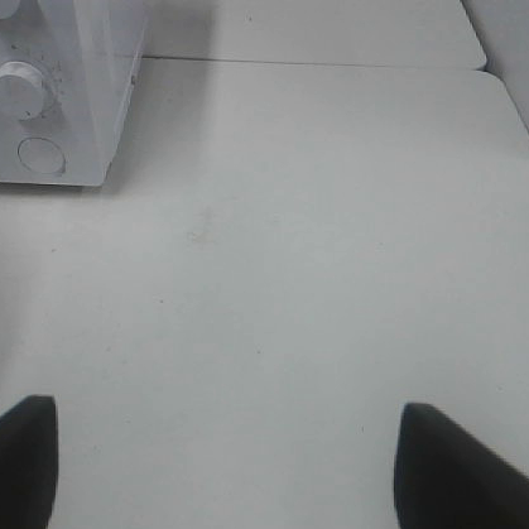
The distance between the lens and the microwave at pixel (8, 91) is 44.3 centimetres.
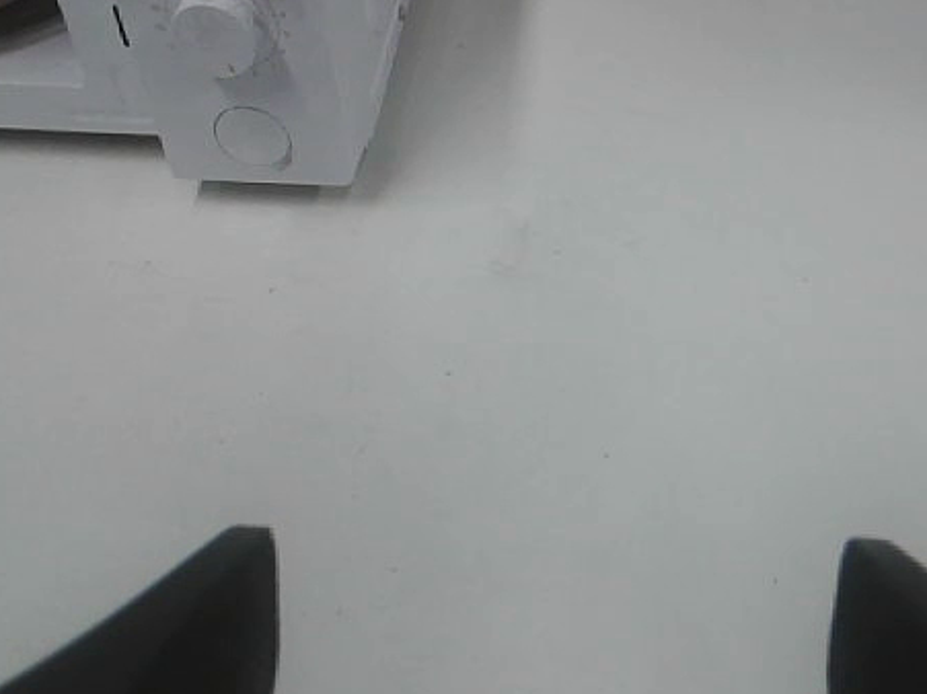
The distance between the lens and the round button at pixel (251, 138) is 50.2 centimetres.
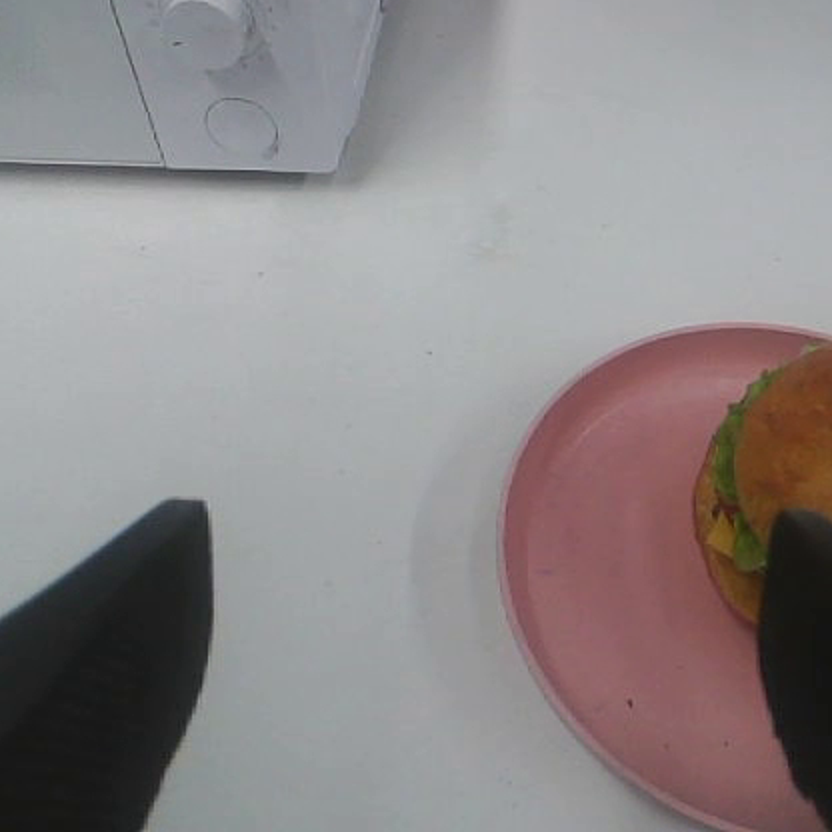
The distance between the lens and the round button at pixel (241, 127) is 50.8 centimetres.
